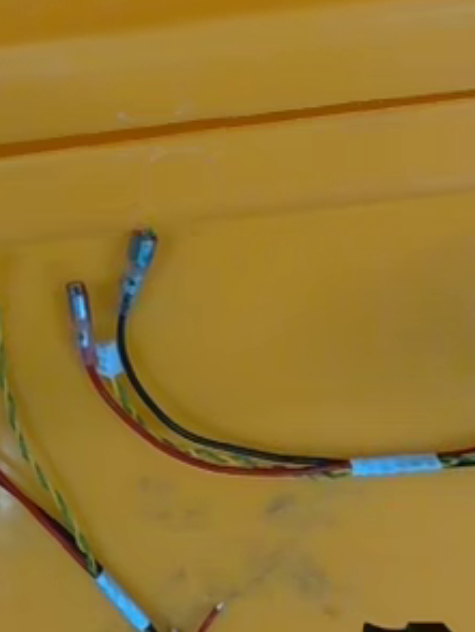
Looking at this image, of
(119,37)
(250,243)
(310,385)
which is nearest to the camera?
(119,37)

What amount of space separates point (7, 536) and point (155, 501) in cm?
4.5

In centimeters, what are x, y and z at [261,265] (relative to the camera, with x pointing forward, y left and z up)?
(20.8, -0.6, 1.3)

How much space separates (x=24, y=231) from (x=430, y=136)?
2.52 inches

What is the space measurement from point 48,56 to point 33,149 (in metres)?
0.014

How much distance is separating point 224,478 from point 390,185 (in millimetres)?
129

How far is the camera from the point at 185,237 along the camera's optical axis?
0.666 feet

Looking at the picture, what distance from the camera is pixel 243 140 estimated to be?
0.126 m

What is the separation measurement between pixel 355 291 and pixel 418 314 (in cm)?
1.7

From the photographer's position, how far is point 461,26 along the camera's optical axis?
0.120 m

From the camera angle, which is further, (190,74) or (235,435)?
(235,435)

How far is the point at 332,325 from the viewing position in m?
0.217

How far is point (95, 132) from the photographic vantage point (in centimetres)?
12.5

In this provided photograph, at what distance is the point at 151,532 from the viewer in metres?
0.248

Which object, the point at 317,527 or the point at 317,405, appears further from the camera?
the point at 317,527

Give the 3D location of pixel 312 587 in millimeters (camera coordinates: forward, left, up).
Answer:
(261, -22, -79)

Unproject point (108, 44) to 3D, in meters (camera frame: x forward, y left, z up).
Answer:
(0.120, 0.019, 0.040)

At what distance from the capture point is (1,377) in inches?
8.64

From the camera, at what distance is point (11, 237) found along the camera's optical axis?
132 mm

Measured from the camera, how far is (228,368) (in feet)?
0.727

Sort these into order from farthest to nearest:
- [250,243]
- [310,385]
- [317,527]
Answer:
[317,527] > [310,385] > [250,243]

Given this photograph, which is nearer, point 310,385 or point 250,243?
point 250,243

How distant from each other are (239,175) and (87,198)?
24mm
